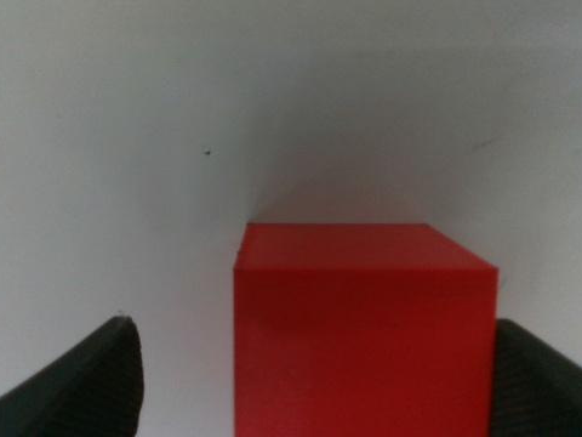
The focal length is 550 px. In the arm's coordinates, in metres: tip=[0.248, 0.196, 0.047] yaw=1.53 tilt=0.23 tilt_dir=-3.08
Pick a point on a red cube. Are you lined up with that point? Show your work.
Red cube: pixel (361, 328)
Where the gripper would land: (308, 363)
Error right in the picture ≈ 0.010 m
Error up in the picture ≈ 0.010 m
Picture right, in the arm's axes = (cos(yaw), sin(yaw)) = (cos(1.53), sin(1.53)) = (0.041, 0.999)
Picture up, in the arm's axes = (-sin(yaw), cos(yaw)) = (-0.999, 0.041)
Move = error right × picture right + error up × picture up = 0.010 × (0.041, 0.999) + 0.010 × (-0.999, 0.041) = (-0.010, 0.010) m
Target = tip + move = (0.248, 0.196) + (-0.010, 0.010) = (0.238, 0.206) m
Length of the move = √((-0.010)² + 0.010²) = 0.014 m
Lined up (within 0.02 m)? 0.014 < 0.02, so yes
